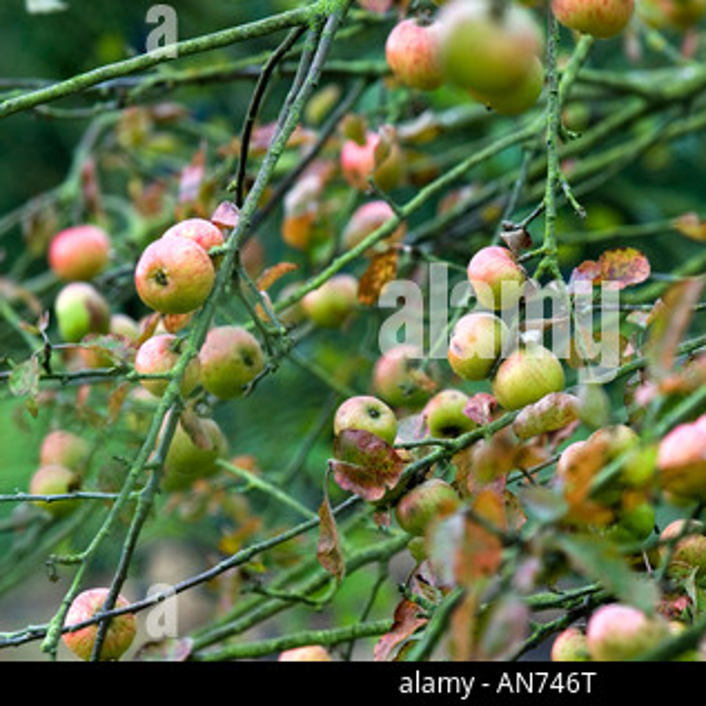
- estimated depth of the green leaf at pixel (609, 571): 87.5 centimetres
- the point at (629, 477) range from camera: 93.8 centimetres
- the green leaf at pixel (609, 571) ↔ the point at (575, 504) distance: 4.3 centimetres
- the point at (528, 375) to the point at (468, 59) depth separation: 26.7 centimetres
- d(the point at (629, 477), the point at (468, 59)): 23.7 centimetres
- the point at (575, 504) depth estimate: 90.2 centimetres
